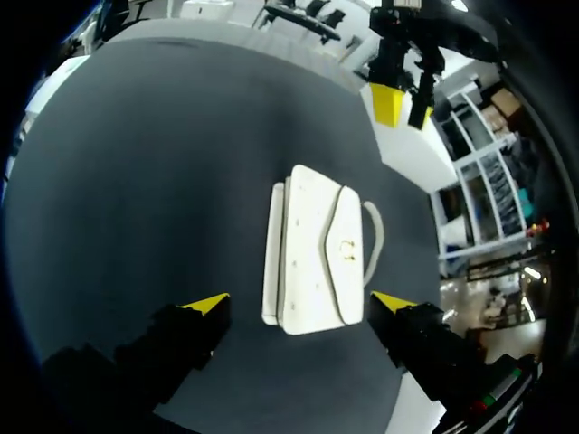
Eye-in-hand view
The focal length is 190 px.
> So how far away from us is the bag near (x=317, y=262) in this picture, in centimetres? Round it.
Maybe 22 centimetres.
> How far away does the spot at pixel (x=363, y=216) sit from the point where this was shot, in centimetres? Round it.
It's 37 centimetres away.
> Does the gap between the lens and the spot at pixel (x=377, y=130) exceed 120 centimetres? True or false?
False.
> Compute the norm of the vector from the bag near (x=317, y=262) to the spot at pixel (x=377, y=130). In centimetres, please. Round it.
Roughly 49 centimetres.
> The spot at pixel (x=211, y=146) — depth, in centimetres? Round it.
Estimated at 25 centimetres.
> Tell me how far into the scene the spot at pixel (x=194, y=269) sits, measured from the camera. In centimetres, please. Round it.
It's about 20 centimetres away.
